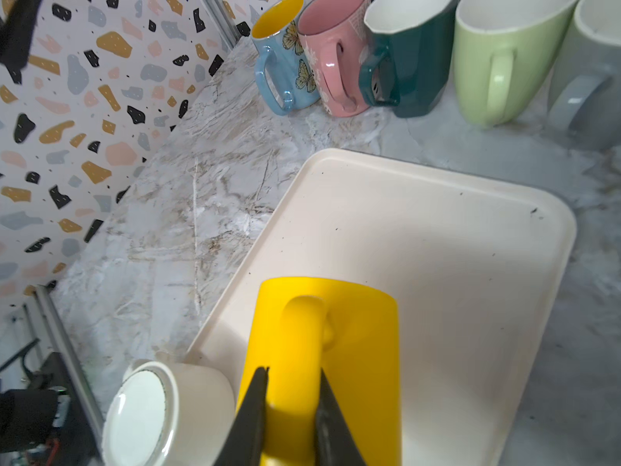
The white mug seen at (147, 412): less than 490 mm from camera? (yes/no)
Yes
Let me know whether the spot at (585, 366) is farther from the camera than 400 mm. (yes/no)
No
I want to know how far the tray seen at (446, 242) is from the camera.
Approx. 259 mm
